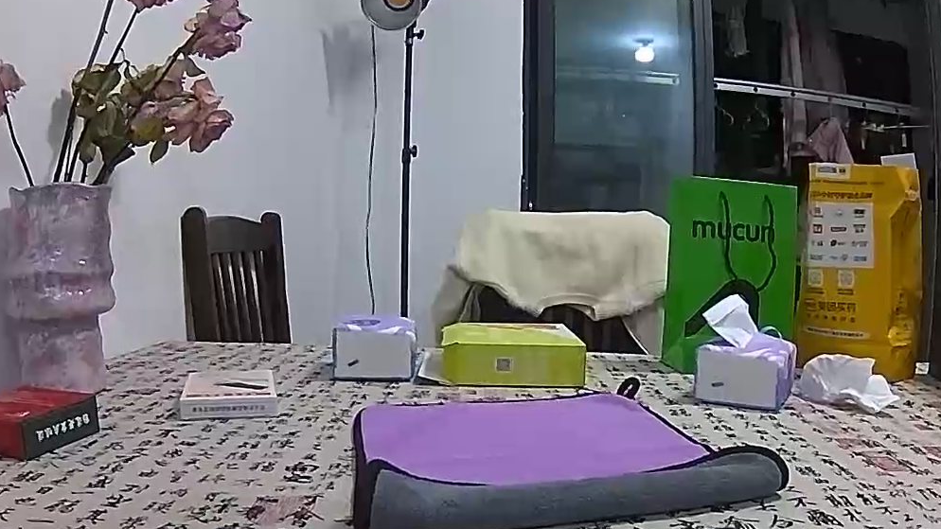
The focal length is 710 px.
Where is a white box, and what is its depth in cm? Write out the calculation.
Location: (373, 346)
Edge pixels: (332, 348), (417, 348)
Size in pixels = 417 - 332 = 85 px
Physical size ≈ 10.1 cm
Distance from the camera = focal length · physical size / size in pixels = 710 · 10.1 / 85 = 84.4 cm
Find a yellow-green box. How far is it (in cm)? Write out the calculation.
Location: (483, 355)
Edge pixels: (442, 353), (585, 355)
Size in pixels = √((585 - 442)² + (355 - 353)²) = 143 px
Physical size ≈ 16.8 cm
Distance from the camera = focal length · physical size / size in pixels = 710 · 16.8 / 143 = 83.4 cm
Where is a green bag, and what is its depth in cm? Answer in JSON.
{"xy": [736, 235], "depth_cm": 90.7}
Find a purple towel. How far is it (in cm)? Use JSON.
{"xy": [567, 436], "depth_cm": 60.3}
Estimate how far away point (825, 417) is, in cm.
69.4
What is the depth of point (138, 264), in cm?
103.9
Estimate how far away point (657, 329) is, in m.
1.772
